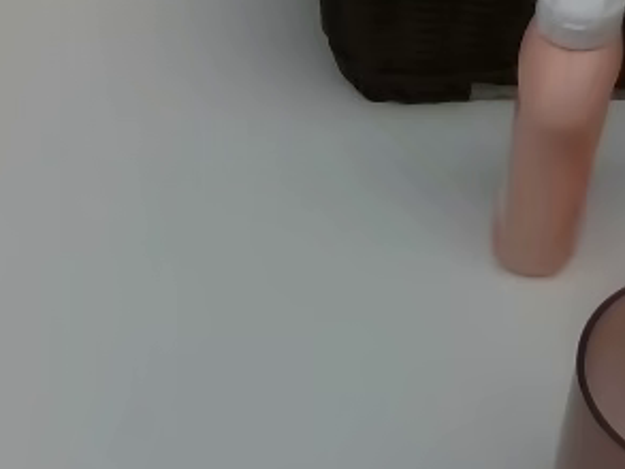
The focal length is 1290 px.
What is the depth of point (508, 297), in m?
0.482
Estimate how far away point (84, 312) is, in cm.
47.7
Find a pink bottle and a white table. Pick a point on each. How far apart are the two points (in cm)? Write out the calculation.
Pink bottle: pixel (562, 126), depth ≈ 42.9 cm
White table: pixel (56, 378), depth ≈ 45.9 cm
Gap across the image ≈ 19.2 cm
Depth gap = 45.9 − 42.9 = 3.0 cm
Distance = √(gap across the image² + depth gap²) = √(19.2² + 3.0²) = 19.4 cm
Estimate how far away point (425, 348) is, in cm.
46.8
